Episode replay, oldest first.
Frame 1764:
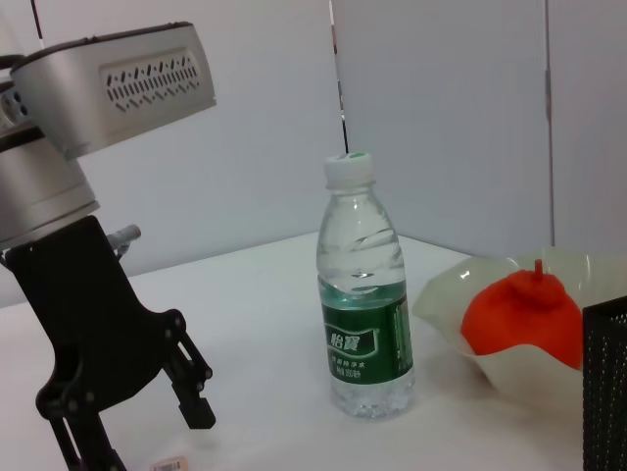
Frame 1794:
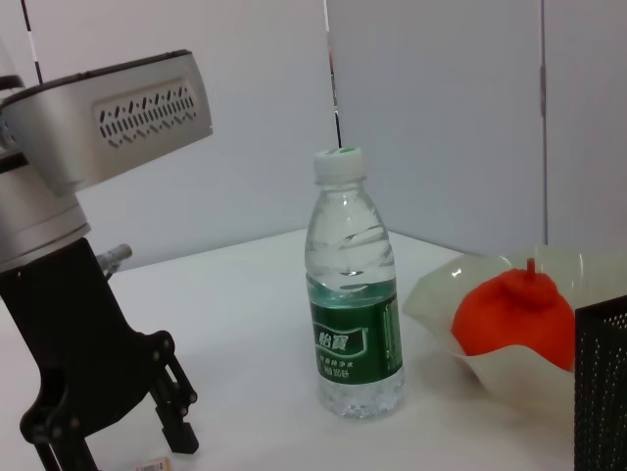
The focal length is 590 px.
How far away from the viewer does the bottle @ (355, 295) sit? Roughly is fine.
38 cm
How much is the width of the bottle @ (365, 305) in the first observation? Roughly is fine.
6 cm
